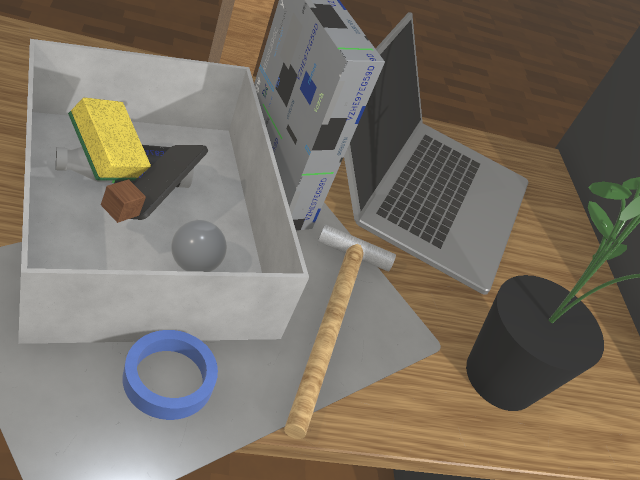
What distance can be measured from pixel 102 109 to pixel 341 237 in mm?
360

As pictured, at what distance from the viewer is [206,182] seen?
41.10 inches

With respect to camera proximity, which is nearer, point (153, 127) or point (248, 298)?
point (248, 298)

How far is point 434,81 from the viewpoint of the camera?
3416mm

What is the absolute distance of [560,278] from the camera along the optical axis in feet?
3.779

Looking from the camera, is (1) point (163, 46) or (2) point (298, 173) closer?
(2) point (298, 173)

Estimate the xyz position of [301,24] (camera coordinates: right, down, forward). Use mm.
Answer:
(-23, -271, 910)

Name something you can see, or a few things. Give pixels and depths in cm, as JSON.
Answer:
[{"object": "phone", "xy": [167, 175], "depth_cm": 91.8}]

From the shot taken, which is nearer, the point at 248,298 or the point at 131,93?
the point at 248,298

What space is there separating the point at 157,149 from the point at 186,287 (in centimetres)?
27.5

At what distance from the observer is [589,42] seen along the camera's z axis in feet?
14.173

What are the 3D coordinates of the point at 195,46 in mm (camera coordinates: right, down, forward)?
(-515, -800, 2996)

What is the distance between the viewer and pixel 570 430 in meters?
0.942

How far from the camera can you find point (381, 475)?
189.6cm

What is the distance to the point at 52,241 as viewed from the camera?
88.7 cm

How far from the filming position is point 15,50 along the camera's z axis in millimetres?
1120

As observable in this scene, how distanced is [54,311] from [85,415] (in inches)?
4.43

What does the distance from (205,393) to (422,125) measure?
0.717 m
